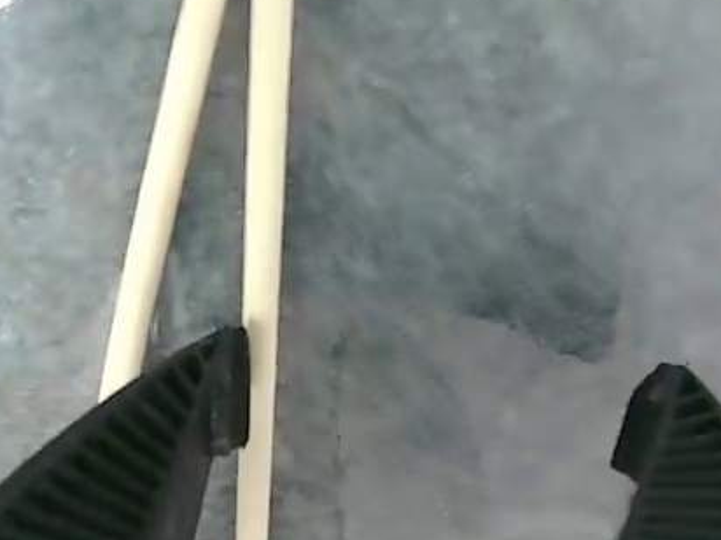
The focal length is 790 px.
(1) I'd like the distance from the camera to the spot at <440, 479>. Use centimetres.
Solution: About 13.8 centimetres
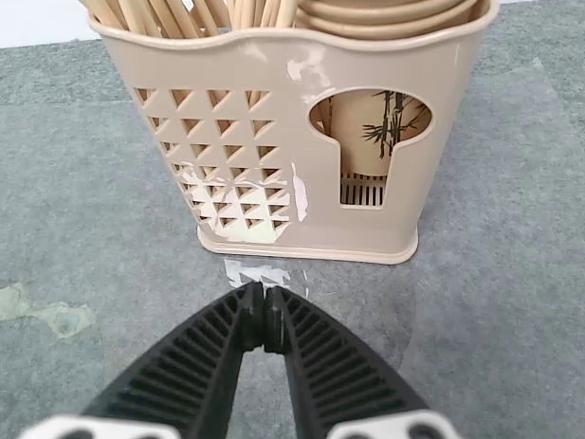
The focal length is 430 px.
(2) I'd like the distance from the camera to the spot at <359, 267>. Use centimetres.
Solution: About 26.3 centimetres
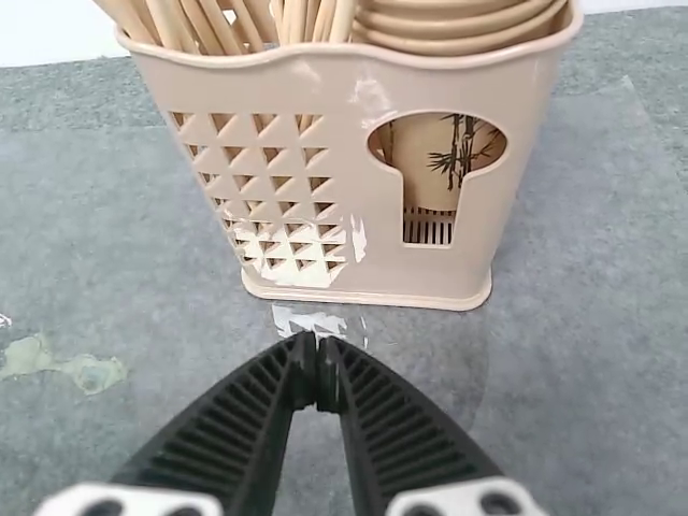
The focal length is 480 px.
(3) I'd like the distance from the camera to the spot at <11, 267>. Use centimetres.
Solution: About 30.2 centimetres
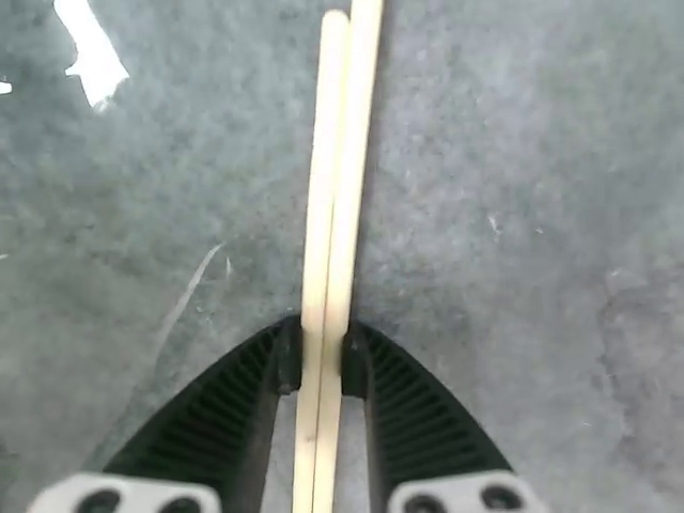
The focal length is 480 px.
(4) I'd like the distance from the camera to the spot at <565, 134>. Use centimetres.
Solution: About 9.3 centimetres
